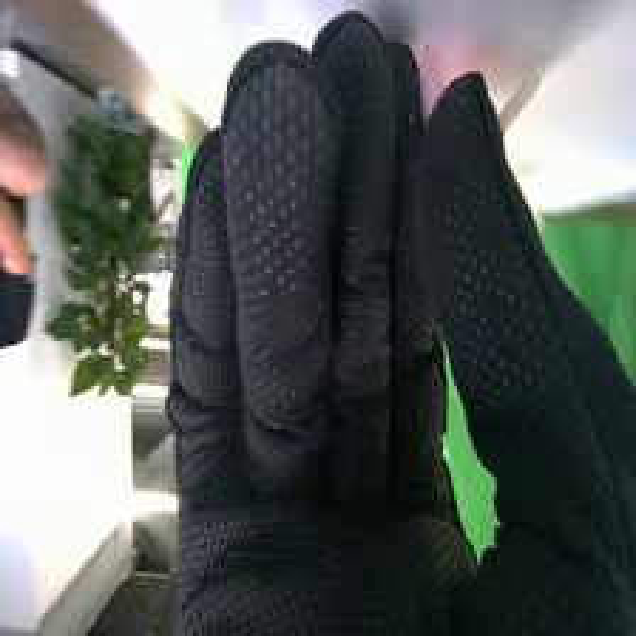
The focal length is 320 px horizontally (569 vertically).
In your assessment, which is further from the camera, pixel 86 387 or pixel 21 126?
pixel 86 387

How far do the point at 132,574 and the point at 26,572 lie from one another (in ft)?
2.752

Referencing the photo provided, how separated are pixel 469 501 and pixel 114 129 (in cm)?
272.3

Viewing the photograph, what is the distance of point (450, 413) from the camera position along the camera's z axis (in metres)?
1.269

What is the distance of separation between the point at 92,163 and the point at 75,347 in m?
0.812

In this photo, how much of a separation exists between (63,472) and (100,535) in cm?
53.2

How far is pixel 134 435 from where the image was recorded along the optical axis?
10.784 ft

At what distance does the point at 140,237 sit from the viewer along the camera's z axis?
2.495 m

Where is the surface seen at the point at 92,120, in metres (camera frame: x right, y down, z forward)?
(-1.718, -0.825, 2.385)

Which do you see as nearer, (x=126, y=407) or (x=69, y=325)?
(x=69, y=325)

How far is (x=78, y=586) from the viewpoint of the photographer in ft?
8.352

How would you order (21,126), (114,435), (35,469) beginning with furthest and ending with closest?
(114,435) > (35,469) > (21,126)

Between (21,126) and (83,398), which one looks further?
(83,398)

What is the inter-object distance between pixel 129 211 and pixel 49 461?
1174mm

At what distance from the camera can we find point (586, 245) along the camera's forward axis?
1.160 meters

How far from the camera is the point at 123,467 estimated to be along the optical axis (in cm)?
303.0

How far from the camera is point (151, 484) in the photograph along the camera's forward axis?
10.110 feet

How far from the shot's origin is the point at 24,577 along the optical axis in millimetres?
2251

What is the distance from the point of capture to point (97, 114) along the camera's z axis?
2403 mm

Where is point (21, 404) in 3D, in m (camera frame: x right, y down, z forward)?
(-2.051, 0.341, 2.175)

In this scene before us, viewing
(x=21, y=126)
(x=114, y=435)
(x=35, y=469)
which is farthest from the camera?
(x=114, y=435)

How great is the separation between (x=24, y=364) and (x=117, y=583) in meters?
1.400

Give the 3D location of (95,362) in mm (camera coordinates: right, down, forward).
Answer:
(-1753, 201, 2466)
